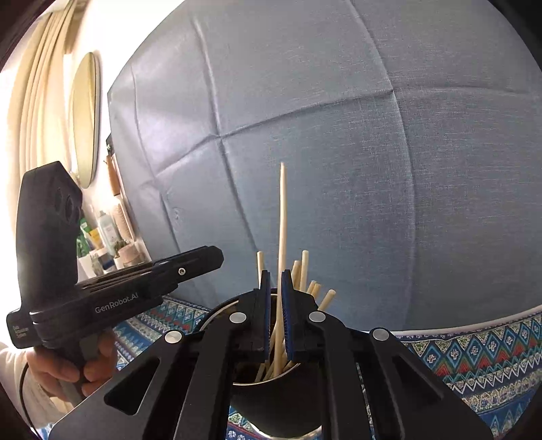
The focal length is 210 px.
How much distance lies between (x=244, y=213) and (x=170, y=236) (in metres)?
0.215

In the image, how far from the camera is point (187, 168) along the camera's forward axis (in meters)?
0.295

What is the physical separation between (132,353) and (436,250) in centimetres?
55.3

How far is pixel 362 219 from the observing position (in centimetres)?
20.4

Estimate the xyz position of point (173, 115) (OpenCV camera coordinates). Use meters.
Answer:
(-0.154, -0.174, 0.271)

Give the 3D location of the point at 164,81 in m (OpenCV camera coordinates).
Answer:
(-0.180, -0.244, 0.255)

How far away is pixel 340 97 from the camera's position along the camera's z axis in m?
0.165

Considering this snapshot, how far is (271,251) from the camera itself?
0.280 m

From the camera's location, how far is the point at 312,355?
6.6 cm

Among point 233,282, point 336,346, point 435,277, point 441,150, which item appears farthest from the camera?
point 233,282

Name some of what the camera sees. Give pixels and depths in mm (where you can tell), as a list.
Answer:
- round mirror (84, 114)
- grey-blue padded panel (338, 135): 183 mm
- long pale chopstick (282, 220)

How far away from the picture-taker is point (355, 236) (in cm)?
21.6

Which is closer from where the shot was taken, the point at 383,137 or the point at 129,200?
the point at 383,137

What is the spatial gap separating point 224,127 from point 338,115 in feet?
0.458

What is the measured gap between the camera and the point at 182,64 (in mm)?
228

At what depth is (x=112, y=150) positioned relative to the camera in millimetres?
420

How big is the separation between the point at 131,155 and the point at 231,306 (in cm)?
40.8

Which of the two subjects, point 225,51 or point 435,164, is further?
point 225,51
